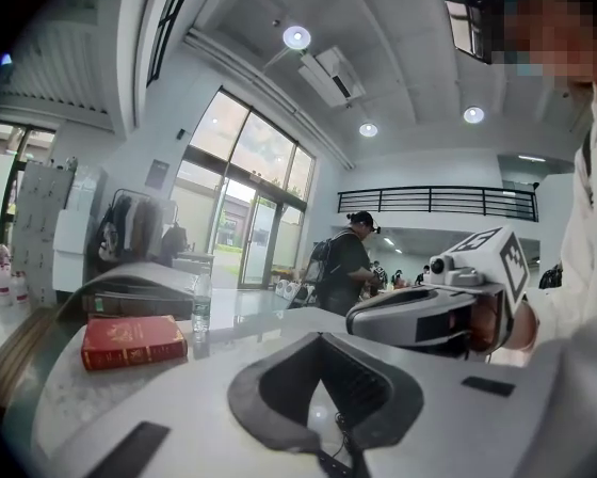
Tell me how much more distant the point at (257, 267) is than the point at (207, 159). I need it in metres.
0.92
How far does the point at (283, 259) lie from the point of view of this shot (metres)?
4.53
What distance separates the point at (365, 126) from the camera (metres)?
3.89
